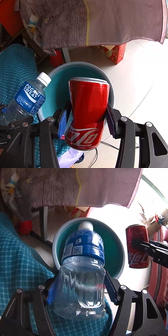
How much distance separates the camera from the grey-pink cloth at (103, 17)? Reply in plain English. 298 millimetres, roughly.
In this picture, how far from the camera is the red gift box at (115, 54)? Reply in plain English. Its depth is about 622 millimetres.
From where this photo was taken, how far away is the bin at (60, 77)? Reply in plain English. The camera is 299 millimetres from the bin at (60, 77).
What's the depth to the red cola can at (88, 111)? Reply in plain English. 90 millimetres or so.
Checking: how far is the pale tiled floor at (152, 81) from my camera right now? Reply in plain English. It's roughly 589 millimetres from the lens.
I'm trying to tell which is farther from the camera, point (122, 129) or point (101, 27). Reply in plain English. I think point (101, 27).
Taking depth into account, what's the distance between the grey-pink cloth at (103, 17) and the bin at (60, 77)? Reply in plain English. roughly 314 millimetres
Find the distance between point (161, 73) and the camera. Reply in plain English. The camera is 589 millimetres from point (161, 73).
